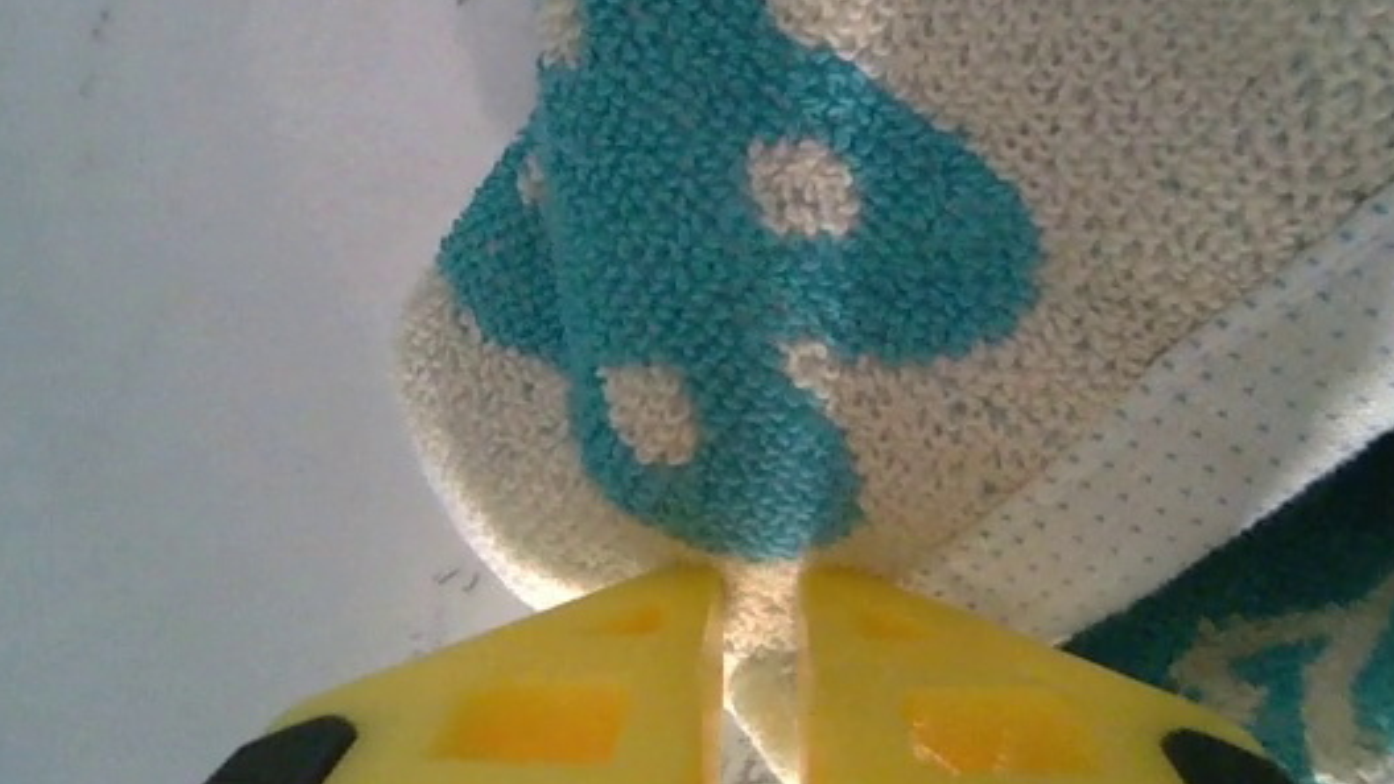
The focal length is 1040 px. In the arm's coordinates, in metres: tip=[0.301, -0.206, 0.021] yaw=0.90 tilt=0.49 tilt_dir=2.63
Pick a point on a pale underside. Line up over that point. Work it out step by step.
Pale underside: pixel (967, 67)
Where the gripper would land: (762, 621)
Offset right in the picture ≈ 0.014 m
Offset up in the picture ≈ 0.045 m
Picture right, in the arm's axes = (cos(yaw), sin(yaw)) = (cos(0.90), sin(0.90)) = (0.622, 0.783)
Picture up, in the arm's axes = (-sin(yaw), cos(yaw)) = (-0.783, 0.622)
Move = offset right · picture right + offset up · picture up = 0.014 · (0.622, 0.783) + 0.045 · (-0.783, 0.622) = (-0.027, 0.039) m
New position = tip + move = (0.301, -0.206) + (-0.027, 0.039) = (0.274, -0.167) m
Length of the move = √((-0.027)² + 0.039²) = 0.047 m
Lined up to begin with (within 0.02 m)? 0.047 ≥ 0.02, so no
